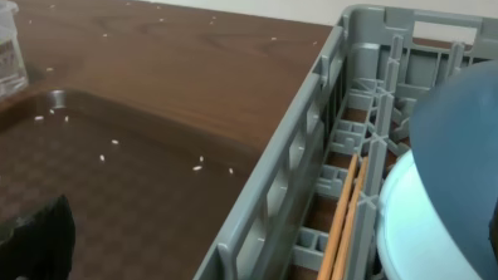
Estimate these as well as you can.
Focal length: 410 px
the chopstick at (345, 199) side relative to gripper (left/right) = right
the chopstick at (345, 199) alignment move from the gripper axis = right by 0.045 m, then down by 0.138 m
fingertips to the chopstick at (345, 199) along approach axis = 0.170 m
